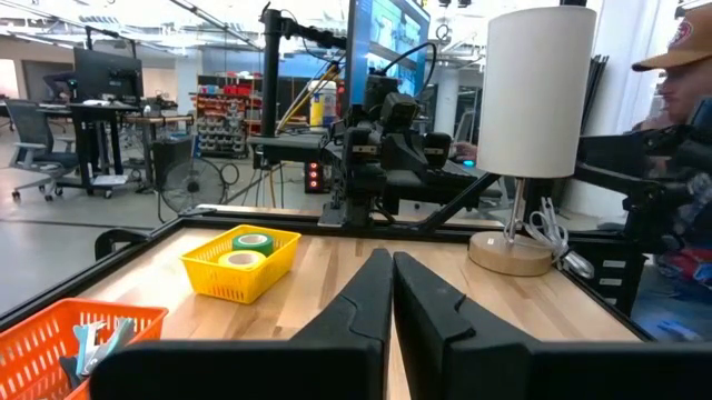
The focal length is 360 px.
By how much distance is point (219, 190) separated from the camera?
135.23 inches

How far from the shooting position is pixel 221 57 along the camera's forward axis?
439.1 cm

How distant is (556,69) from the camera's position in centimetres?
51.1

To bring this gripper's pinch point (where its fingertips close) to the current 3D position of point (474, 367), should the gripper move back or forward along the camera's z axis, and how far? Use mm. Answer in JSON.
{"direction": "back", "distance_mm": 60}

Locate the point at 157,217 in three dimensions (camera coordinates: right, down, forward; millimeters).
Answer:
(-1820, 124, 3232)

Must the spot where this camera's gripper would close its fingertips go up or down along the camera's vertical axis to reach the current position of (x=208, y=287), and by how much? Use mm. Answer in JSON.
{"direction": "down", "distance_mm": 94}

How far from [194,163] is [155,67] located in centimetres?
178.3

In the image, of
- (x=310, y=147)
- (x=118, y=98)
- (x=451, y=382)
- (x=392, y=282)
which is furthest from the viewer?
(x=118, y=98)

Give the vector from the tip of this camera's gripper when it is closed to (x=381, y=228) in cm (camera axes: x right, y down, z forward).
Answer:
(3.5, 3.3, 64.3)

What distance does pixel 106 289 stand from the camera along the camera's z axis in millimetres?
492

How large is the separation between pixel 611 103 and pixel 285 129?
3170 mm

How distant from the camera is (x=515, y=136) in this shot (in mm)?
549

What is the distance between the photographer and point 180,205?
3263mm

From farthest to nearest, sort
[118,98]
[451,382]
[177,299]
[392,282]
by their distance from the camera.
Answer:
[118,98]
[177,299]
[392,282]
[451,382]

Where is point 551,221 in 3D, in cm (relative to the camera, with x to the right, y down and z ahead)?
(34.5, 3.3, 64.5)

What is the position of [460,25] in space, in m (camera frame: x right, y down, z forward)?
(1.116, -1.978, 3.962)

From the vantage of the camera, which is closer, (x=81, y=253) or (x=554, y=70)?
(x=554, y=70)

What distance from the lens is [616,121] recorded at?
310.9 cm

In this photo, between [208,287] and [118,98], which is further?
[118,98]

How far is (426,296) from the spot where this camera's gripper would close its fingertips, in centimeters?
3.4

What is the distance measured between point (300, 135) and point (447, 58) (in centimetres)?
339.5

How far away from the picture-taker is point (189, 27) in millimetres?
4255

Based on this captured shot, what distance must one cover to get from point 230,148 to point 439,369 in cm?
449.3

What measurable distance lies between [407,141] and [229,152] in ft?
13.233

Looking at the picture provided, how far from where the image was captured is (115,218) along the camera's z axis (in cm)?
314.3

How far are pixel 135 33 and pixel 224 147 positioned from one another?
1736 millimetres

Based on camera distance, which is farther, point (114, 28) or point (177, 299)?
point (114, 28)
